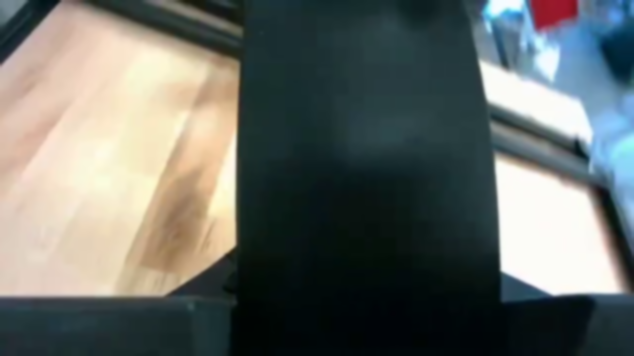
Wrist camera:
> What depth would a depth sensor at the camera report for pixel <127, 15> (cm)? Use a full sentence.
Pixel <127, 15> appears at a camera distance of 33.1 cm.
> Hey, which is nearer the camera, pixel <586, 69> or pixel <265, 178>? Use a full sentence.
Depth-wise, of pixel <586, 69> and pixel <265, 178>, the nearer is pixel <265, 178>.
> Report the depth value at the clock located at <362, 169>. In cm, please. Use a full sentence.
The clock located at <362, 169> appears at a camera distance of 6.5 cm.
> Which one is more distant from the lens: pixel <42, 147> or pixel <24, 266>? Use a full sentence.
Of pixel <42, 147> and pixel <24, 266>, the more remote from the camera is pixel <42, 147>.
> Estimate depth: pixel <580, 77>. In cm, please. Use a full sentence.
The distance from the camera to pixel <580, 77> is 237.7 cm.
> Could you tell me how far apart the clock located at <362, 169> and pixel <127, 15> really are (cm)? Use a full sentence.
The direct distance between the clock located at <362, 169> and pixel <127, 15> works out to 37.6 cm.
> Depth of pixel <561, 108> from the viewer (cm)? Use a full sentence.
The photo places pixel <561, 108> at a depth of 53.7 cm.
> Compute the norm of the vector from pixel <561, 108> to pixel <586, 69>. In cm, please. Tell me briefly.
Straight-line distance, pixel <561, 108> to pixel <586, 69>: 269.0 cm.
